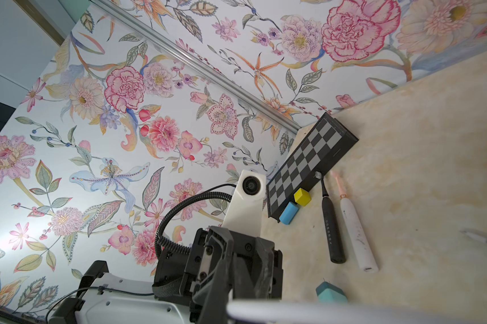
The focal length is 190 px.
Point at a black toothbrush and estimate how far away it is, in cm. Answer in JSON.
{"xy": [330, 228], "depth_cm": 38.0}
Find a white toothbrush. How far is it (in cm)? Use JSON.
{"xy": [355, 233], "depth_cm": 32.4}
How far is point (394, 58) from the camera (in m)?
0.40
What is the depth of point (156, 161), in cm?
74.7
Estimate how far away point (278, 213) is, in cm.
57.5
